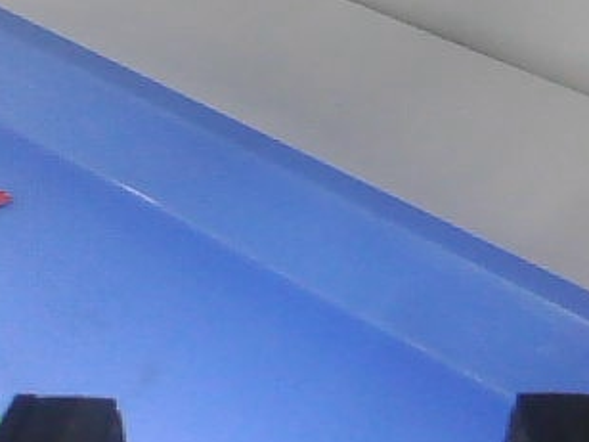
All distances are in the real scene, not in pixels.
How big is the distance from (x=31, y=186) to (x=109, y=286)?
53 mm

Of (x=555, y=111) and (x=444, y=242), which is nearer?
(x=444, y=242)

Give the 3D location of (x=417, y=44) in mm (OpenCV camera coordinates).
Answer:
(58, -82, 441)

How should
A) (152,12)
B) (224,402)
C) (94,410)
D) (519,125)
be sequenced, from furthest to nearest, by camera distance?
(152,12)
(519,125)
(224,402)
(94,410)

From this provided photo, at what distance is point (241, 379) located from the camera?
0.816 feet

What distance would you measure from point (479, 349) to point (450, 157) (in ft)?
0.390

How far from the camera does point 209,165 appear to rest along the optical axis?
0.961 feet

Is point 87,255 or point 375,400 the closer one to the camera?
point 375,400

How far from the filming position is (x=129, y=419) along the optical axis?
0.766 feet

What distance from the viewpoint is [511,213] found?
1.103ft

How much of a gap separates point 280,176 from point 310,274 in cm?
3.0

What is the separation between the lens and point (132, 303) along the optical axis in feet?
0.872

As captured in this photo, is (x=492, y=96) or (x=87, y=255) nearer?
(x=87, y=255)

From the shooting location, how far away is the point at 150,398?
24.0cm

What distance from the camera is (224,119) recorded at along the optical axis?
30.0cm

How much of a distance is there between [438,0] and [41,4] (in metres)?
0.182

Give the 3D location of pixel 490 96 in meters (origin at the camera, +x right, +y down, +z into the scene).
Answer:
(0.085, -0.054, 0.409)

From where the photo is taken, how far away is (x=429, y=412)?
24.9 cm

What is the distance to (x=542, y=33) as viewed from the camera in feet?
1.402

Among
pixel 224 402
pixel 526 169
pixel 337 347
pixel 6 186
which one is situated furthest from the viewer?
pixel 526 169

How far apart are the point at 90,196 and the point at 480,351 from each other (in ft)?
0.430

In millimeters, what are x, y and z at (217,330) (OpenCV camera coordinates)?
(-21, 30, 262)
